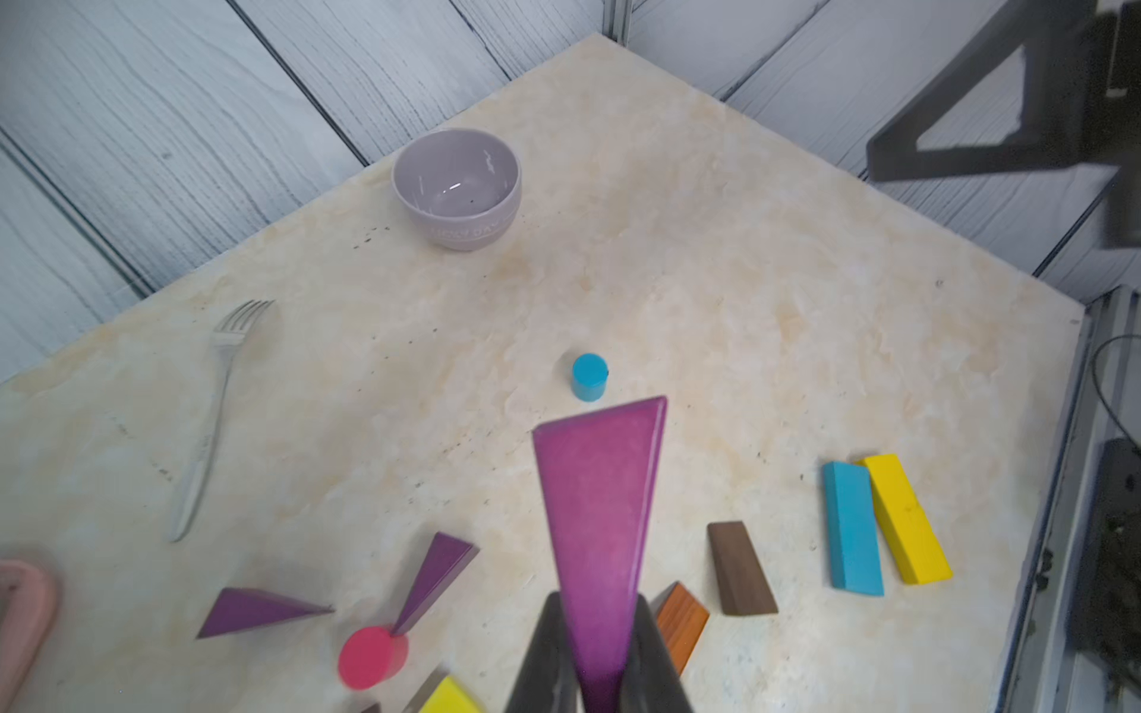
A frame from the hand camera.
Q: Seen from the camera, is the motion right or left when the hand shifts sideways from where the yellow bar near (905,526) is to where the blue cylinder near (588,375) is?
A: left
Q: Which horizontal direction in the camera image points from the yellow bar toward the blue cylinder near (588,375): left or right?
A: left
